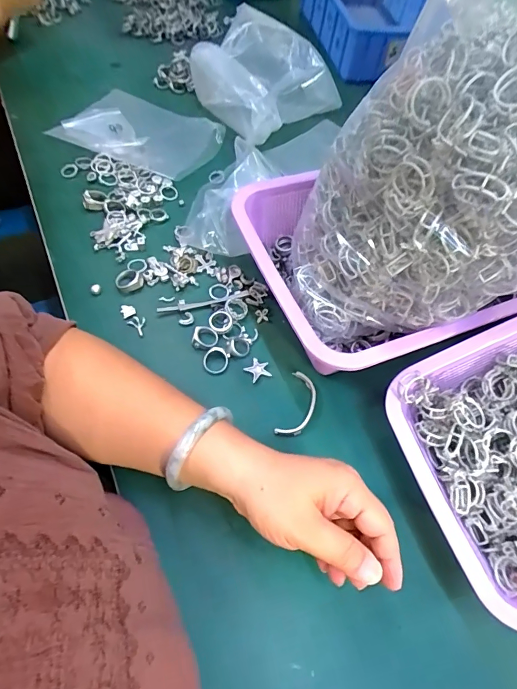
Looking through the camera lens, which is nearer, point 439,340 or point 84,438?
point 84,438

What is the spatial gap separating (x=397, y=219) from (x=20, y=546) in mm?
278

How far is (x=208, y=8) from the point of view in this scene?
777mm

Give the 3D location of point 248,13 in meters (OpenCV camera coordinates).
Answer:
(-0.013, -0.445, 0.557)

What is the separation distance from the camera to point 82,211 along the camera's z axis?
18.73 inches

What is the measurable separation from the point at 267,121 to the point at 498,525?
50.1 centimetres

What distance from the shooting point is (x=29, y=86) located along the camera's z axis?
1.945 feet

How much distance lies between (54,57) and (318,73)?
0.384 m

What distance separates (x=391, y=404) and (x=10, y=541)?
0.897 feet

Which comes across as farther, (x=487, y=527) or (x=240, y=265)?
(x=240, y=265)

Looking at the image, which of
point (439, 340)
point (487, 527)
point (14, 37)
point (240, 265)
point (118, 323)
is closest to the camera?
point (487, 527)

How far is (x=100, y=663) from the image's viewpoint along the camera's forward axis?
19.6cm

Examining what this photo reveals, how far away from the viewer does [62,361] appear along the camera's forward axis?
0.305 m

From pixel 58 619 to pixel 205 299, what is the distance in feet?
0.999

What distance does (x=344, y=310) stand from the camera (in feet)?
1.172

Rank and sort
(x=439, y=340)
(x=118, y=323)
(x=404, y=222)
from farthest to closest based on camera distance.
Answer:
(x=118, y=323)
(x=439, y=340)
(x=404, y=222)

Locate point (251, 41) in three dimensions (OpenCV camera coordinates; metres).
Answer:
(-0.010, -0.426, 0.582)

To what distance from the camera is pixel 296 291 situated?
0.397 meters

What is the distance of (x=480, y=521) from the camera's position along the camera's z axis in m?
0.305

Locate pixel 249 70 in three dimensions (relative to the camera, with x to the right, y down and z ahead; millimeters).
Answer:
(-13, -409, 618)

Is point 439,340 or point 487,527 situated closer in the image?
point 487,527

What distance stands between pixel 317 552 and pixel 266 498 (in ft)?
0.143

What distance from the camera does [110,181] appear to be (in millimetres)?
506
